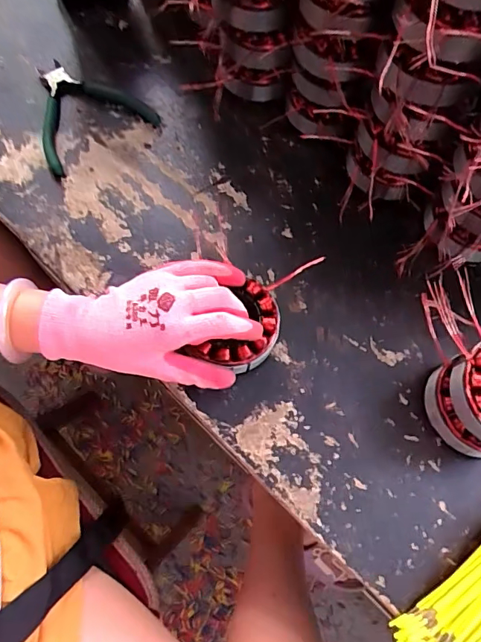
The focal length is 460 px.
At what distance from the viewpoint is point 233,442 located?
15.67 inches

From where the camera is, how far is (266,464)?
1.288 feet

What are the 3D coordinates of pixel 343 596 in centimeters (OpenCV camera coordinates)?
(19.0, 50.8, 84.7)

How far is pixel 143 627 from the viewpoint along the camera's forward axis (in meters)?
0.444

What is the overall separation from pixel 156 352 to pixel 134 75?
0.381 m

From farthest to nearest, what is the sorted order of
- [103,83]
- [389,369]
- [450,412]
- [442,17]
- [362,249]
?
[103,83] → [362,249] → [389,369] → [450,412] → [442,17]

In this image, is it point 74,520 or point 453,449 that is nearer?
point 453,449

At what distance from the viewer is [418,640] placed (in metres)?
0.338

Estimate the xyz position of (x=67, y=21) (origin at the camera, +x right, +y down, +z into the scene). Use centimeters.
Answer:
(-21.5, -37.2, 57.1)

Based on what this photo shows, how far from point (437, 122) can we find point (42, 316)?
0.363 meters

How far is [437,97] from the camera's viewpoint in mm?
366

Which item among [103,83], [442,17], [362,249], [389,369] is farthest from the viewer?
[103,83]

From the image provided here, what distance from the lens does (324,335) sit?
0.437m

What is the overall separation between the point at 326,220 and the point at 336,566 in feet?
1.647

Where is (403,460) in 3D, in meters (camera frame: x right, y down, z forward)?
(0.141, 0.121, 0.399)

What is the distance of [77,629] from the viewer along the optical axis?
0.417 meters

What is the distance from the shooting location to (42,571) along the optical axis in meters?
0.410

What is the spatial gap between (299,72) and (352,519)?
16.64 inches

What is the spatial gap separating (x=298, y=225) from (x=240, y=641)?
431 mm

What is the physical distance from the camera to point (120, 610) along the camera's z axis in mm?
455

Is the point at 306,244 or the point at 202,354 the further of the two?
the point at 306,244

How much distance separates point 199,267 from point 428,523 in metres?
0.285

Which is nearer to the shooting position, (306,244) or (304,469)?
(304,469)
